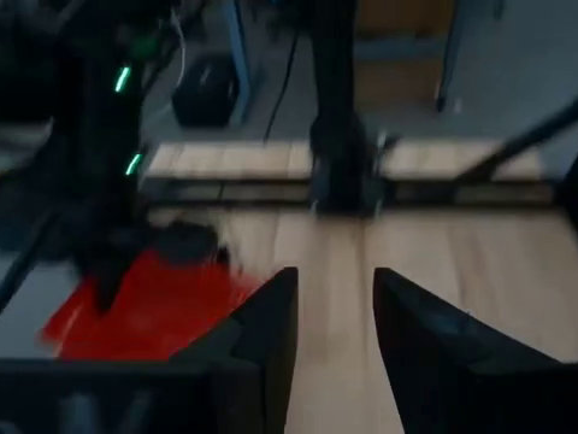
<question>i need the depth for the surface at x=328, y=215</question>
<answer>around 66.7 cm</answer>
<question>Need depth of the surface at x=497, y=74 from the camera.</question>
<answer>around 247.8 cm</answer>
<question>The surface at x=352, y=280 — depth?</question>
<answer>around 57.4 cm</answer>
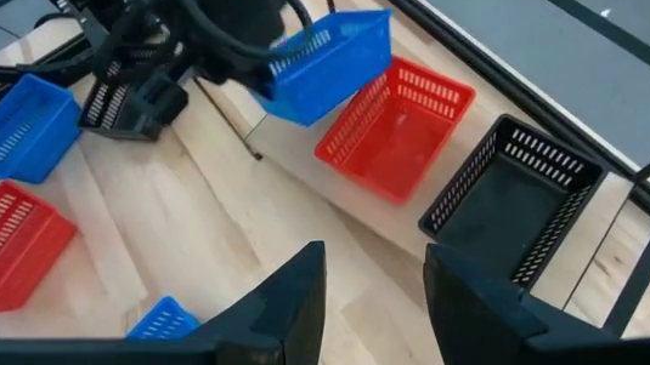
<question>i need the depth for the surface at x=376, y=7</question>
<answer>around 65.1 cm</answer>
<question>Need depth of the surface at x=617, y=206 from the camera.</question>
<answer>around 41.8 cm</answer>
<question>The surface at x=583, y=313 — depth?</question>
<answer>around 40.1 cm</answer>
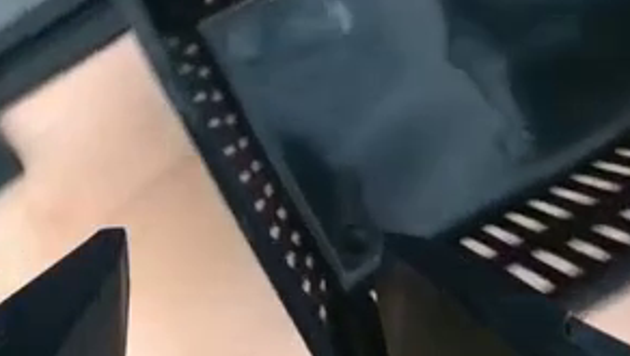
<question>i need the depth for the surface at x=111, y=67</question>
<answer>around 19.6 cm</answer>
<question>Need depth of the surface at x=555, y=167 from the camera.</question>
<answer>around 21.4 cm</answer>
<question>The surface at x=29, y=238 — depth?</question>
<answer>around 19.5 cm</answer>
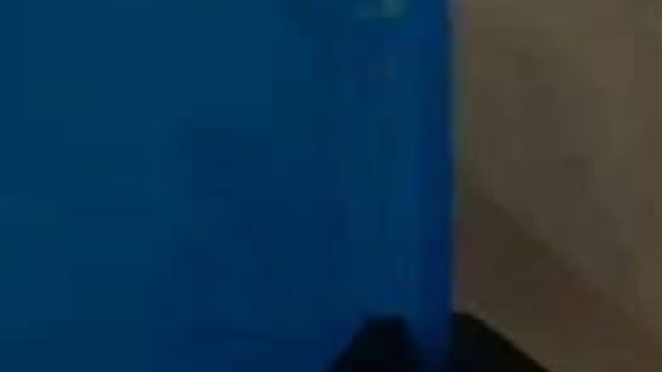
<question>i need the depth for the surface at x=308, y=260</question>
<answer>around 14.6 cm</answer>
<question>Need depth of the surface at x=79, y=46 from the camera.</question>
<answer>around 15.9 cm</answer>
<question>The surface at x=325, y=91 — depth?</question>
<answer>around 14.6 cm</answer>
